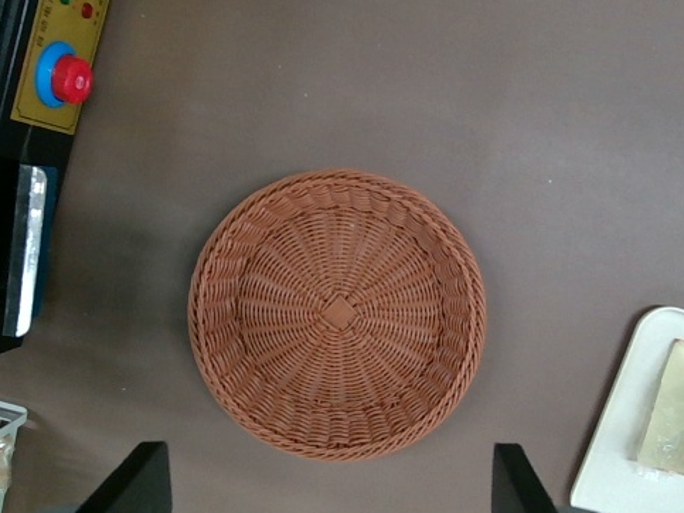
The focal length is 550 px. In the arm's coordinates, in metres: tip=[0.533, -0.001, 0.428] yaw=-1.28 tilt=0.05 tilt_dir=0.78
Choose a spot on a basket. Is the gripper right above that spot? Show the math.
Basket: at (339, 299)
Where the gripper would land: (372, 278)
Gap right in the picture ≈ -0.035 m
Gap up in the picture ≈ -0.023 m
Picture right, in the arm's axes = (cos(yaw), sin(yaw)) = (cos(-1.28), sin(-1.28)) = (0.287, -0.958)
Picture up, in the arm's axes = (-sin(yaw), cos(yaw)) = (0.958, 0.287)
Move = gap right * picture right + gap up * picture up = -0.035 * (0.287, -0.958) + (-0.023) * (0.958, 0.287) = (-0.032, 0.027) m
New position = tip + move = (0.533, -0.001) + (-0.032, 0.027) = (0.501, 0.026) m
Length of the move = sqrt((-0.032)^2 + 0.027^2) = 0.042 m
Lined up (within 0.02 m)? 0.042 >= 0.02, so no
